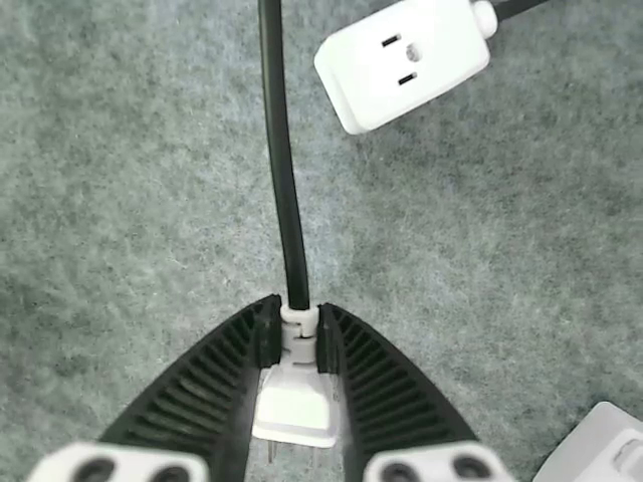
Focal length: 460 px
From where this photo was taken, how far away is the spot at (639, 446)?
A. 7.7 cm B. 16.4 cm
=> B.
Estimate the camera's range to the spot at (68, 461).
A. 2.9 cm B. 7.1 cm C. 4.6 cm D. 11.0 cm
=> B.
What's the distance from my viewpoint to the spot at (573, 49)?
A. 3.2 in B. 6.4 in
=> B.
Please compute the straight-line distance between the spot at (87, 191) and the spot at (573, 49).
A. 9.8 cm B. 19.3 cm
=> B.
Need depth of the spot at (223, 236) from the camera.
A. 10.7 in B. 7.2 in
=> B.
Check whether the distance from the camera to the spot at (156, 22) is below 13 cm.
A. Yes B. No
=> B.
